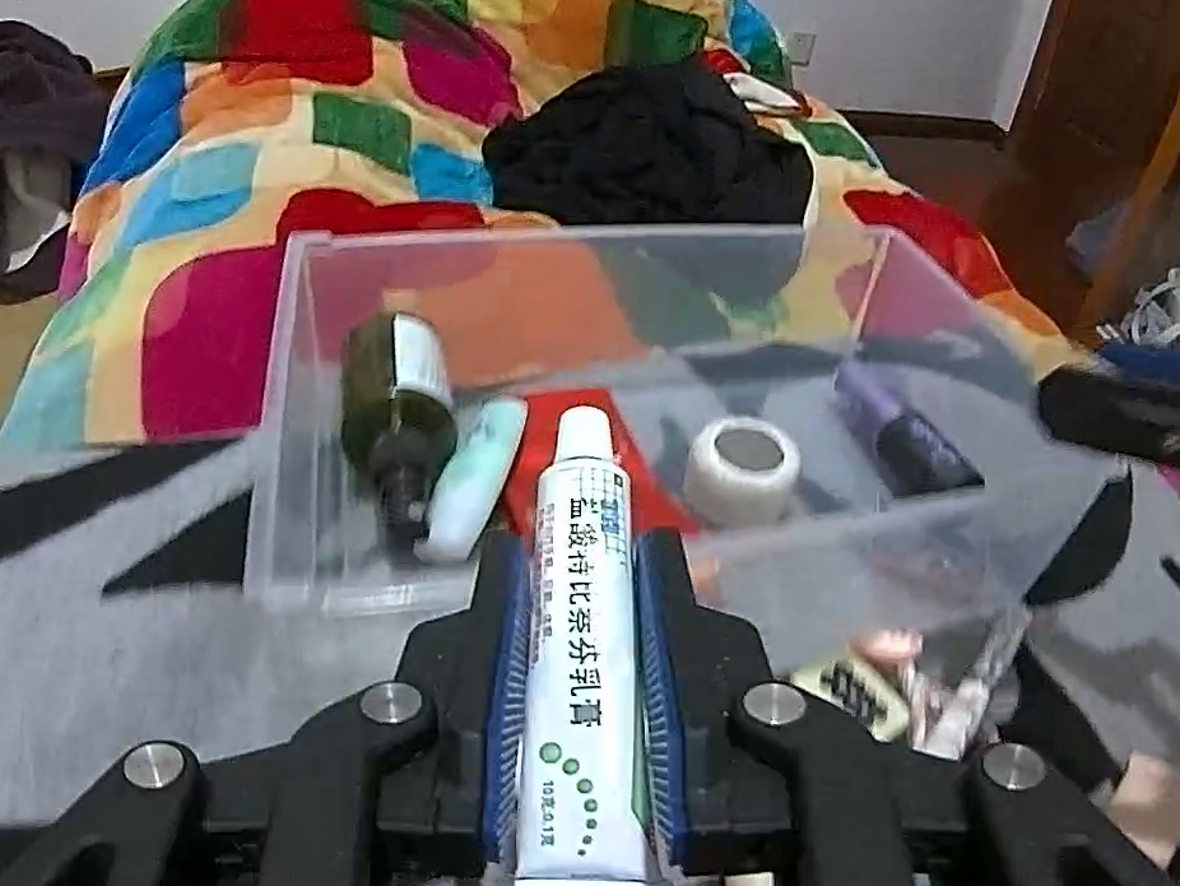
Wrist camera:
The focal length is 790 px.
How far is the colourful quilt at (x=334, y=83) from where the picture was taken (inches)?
I'd estimate 27.4 inches.
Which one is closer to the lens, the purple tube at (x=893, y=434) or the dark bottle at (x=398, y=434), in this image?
It's the dark bottle.
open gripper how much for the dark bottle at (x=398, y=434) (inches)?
1.6 inches wide.
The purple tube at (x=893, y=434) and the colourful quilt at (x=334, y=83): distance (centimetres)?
Estimated: 61.8 centimetres.
